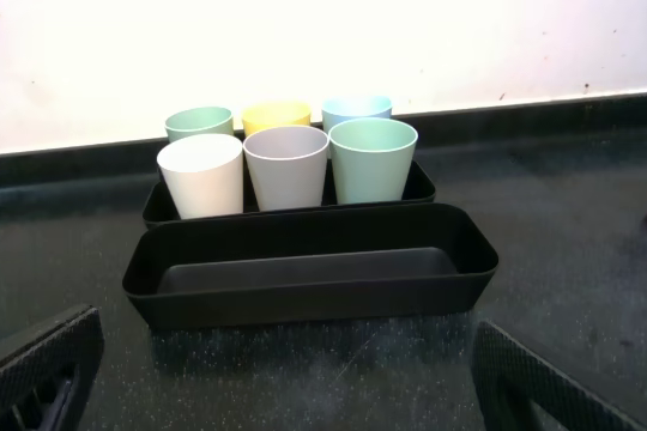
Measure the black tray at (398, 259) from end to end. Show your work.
Real size ≈ 27.1 cm
Edges: (125, 275), (496, 255)
Apparent size = √((496 − 125)² + (275 − 255)²) = 372 px
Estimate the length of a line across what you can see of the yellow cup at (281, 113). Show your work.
Real size ≈ 7.9 cm
Edges: (242, 121), (309, 109)
Apparent size = √((309 − 242)² + (121 − 109)²) = 68 px
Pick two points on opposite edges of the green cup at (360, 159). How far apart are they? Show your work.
Real size ≈ 6.8 cm
Edges: (332, 162), (411, 156)
Apparent size = √((411 − 332)² + (162 − 156)²) = 79 px
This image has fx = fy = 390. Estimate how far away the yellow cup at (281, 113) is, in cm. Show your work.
Distance from the camera = focal length × real size ÷ apparent size = 390 × 7.9 ÷ 68 = 45.3 cm
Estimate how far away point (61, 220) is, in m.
0.446
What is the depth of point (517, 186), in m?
0.424
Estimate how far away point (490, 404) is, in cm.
8.7
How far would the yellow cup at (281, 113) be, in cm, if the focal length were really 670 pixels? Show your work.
Distance from the camera = focal length × real size ÷ apparent size = 670 × 7.9 ÷ 68 = 77.8 cm
